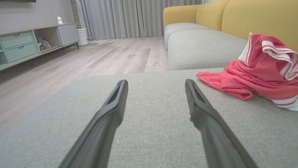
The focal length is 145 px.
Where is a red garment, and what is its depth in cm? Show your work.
Pixel: (267, 75)
Edges: (270, 100), (284, 44)
Size in pixels = √((284 − 270)² + (100 − 44)²) = 58 px
Real size ≈ 10.0 cm
Distance = focal length × real size ÷ size in pixels = 145 × 10.0 ÷ 58 = 25.0 cm
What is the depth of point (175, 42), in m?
1.088
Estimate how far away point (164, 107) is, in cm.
28.7
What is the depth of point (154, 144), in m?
0.211
